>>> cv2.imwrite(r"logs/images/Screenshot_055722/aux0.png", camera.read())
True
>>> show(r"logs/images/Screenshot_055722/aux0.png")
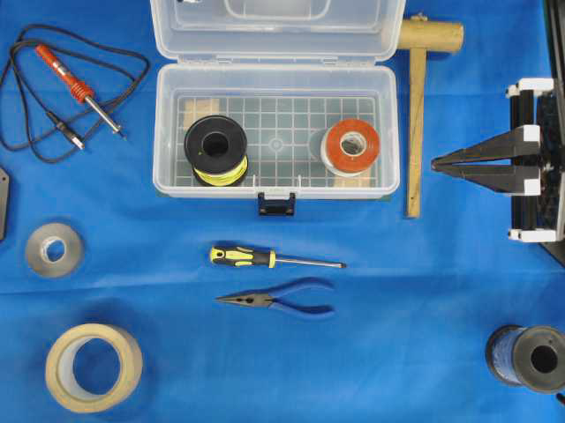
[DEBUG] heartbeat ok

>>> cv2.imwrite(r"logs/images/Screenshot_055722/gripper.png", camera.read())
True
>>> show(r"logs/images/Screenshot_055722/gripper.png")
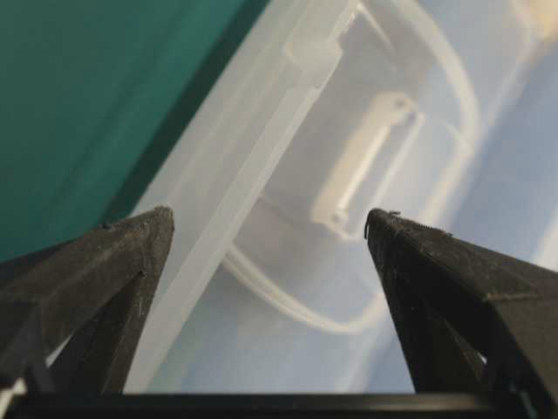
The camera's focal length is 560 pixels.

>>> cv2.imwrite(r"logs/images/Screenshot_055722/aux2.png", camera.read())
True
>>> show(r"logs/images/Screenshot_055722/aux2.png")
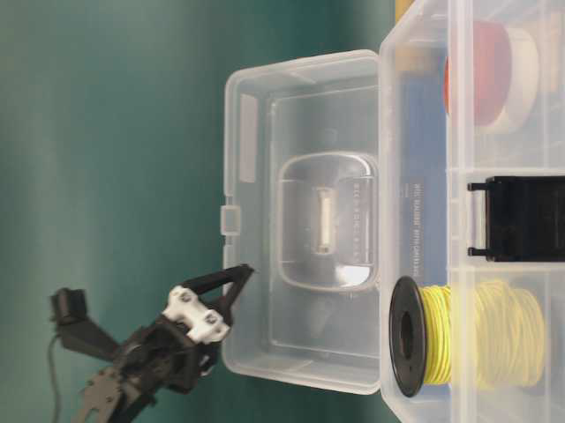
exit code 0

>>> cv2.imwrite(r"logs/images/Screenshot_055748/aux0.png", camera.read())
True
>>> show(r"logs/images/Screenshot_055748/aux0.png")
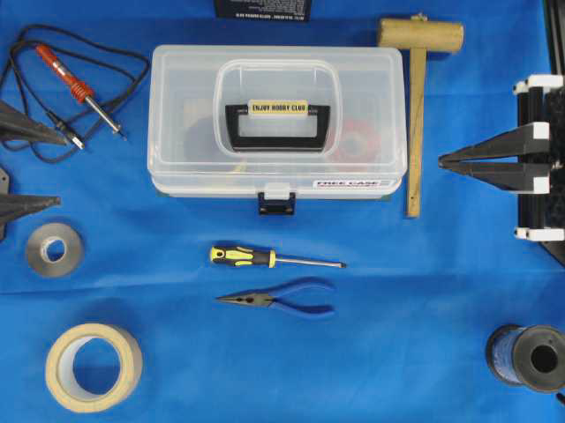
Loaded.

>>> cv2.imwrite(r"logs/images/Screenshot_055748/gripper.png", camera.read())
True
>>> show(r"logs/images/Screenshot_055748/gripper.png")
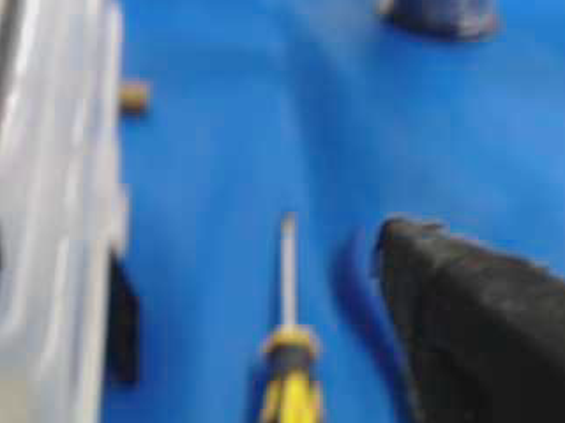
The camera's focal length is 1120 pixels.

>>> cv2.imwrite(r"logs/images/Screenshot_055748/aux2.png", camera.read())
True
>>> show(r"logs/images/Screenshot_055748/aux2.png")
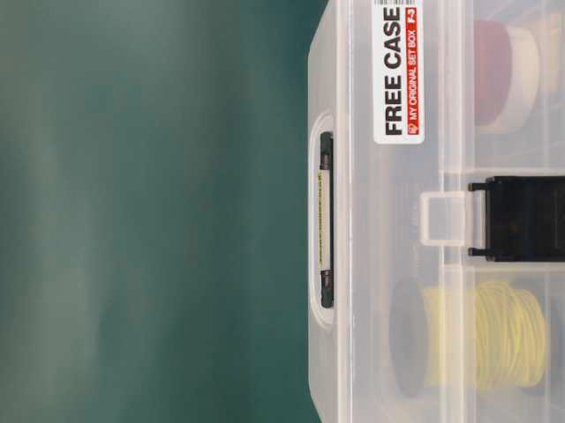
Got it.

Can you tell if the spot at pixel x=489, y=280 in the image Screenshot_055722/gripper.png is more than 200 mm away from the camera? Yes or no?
no
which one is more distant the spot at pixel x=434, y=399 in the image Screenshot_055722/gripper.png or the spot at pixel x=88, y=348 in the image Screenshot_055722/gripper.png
the spot at pixel x=88, y=348 in the image Screenshot_055722/gripper.png
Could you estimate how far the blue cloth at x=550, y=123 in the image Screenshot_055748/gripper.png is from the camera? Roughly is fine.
664 mm
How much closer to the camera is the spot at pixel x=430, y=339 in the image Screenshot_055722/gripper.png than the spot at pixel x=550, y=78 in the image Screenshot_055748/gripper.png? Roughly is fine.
578 mm
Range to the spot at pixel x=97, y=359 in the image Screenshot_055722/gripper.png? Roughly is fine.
127 mm
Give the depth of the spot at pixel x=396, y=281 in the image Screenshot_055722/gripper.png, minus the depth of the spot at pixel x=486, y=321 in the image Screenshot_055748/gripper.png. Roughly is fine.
25 mm
